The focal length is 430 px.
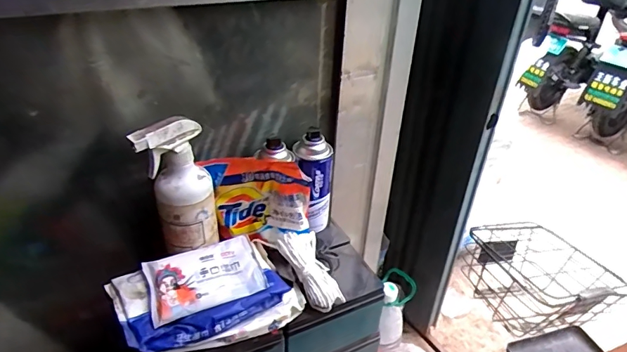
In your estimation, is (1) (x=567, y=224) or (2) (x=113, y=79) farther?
(1) (x=567, y=224)

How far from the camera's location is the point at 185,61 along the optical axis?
515 millimetres

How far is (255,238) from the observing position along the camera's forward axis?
2.033 feet

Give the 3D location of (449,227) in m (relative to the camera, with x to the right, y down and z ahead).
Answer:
(0.300, 0.113, 0.952)

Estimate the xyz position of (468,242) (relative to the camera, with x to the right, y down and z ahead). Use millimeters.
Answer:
(472, 201, 1315)

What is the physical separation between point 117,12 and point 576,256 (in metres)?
1.380

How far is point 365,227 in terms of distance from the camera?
2.885 ft

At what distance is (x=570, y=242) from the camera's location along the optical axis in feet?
4.467

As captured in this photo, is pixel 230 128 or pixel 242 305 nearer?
pixel 242 305

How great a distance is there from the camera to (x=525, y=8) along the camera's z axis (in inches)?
26.31

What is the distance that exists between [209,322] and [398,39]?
474 mm

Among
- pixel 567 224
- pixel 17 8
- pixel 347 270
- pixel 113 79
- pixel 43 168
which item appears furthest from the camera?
pixel 567 224

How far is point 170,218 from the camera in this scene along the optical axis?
0.538 m

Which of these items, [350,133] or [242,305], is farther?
[350,133]

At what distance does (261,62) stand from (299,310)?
1.056 feet

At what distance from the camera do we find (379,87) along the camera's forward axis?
26.34 inches

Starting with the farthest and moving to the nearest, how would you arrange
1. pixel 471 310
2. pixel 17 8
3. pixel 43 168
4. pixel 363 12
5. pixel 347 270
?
pixel 471 310, pixel 347 270, pixel 363 12, pixel 43 168, pixel 17 8

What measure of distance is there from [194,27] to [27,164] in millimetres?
258

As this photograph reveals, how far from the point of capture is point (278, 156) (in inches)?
23.31

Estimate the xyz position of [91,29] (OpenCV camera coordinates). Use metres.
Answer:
(-0.220, -0.145, 0.432)

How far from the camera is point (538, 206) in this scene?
135.3cm

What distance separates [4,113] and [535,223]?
1.387m

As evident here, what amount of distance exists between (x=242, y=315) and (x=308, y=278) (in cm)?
9.5
